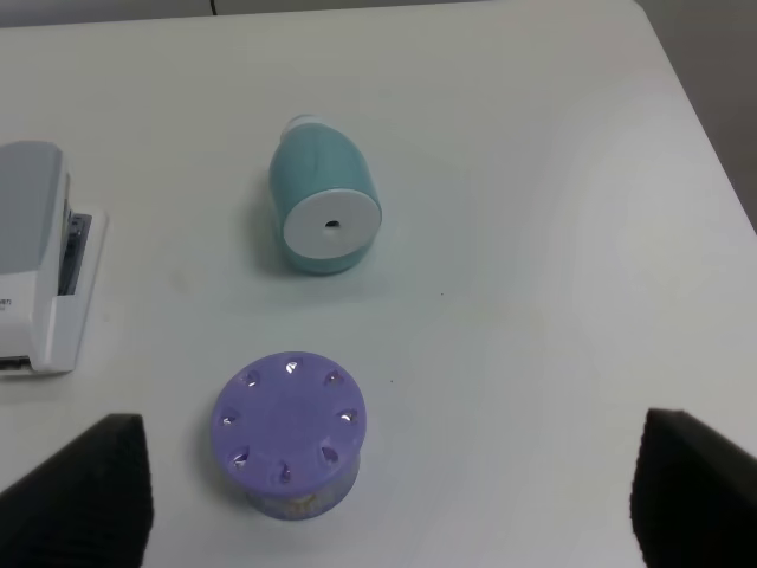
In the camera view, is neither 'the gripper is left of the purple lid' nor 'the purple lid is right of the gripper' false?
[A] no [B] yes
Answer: [A]
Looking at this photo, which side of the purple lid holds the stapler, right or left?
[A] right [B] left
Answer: [B]
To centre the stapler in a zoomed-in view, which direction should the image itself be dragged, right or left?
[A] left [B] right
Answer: [B]
